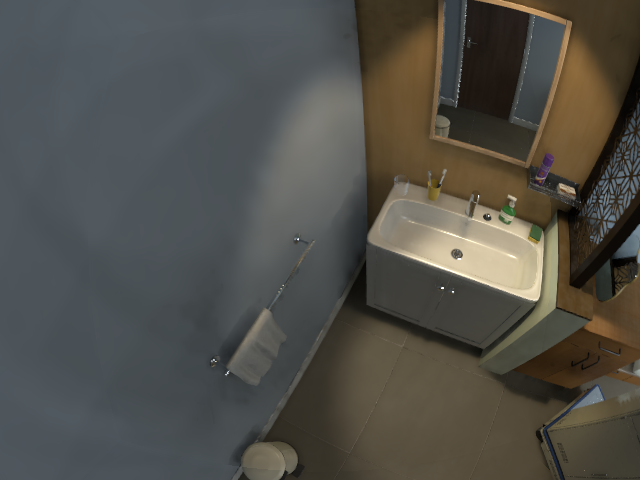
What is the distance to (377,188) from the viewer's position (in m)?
1.765

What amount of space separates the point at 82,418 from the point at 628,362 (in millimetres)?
2270

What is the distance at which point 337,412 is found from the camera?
1674 millimetres

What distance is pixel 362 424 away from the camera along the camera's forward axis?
1604 millimetres

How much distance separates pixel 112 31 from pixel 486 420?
7.836 ft

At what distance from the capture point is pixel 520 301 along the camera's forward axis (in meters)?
1.132

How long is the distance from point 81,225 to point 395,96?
4.244 feet

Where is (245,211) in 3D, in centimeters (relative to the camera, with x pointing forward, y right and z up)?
(84.7, -21.9, 8.4)

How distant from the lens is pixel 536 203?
1.214 metres

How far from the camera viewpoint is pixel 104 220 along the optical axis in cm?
45.5

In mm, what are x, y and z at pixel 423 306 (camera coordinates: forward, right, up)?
(1638, 611, -392)

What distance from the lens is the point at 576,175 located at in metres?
0.969

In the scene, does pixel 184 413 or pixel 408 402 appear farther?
pixel 408 402

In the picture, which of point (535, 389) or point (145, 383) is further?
point (535, 389)

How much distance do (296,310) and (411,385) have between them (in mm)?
975

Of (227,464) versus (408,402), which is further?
(408,402)

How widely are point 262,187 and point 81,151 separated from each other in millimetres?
561

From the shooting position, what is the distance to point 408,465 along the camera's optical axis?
1390 mm

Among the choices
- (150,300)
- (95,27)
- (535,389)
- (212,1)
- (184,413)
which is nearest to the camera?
(95,27)

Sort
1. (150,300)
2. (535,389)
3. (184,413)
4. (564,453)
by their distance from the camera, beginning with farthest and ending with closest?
(535,389) > (564,453) > (184,413) > (150,300)

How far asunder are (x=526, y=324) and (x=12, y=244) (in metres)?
1.775

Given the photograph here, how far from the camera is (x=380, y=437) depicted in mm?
1534

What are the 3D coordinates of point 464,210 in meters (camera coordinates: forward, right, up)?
(1.424, 0.762, 0.156)
